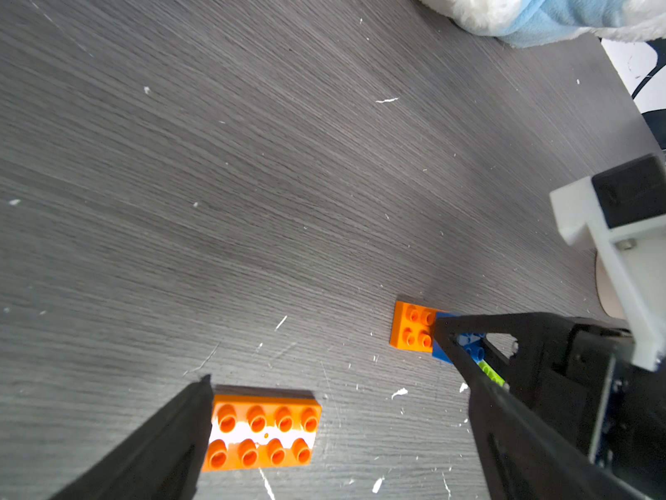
Query: The orange eight-stud brick at pixel (262, 433) and the spot at (381, 194): which is further from the camera?
Result: The spot at (381, 194).
Query: Who is nearer to the camera, the spot at (177, 335) or the spot at (649, 121)?
Result: The spot at (177, 335).
Query: What's the distance to the spot at (550, 418) from the camera position?
Result: 12.2 cm.
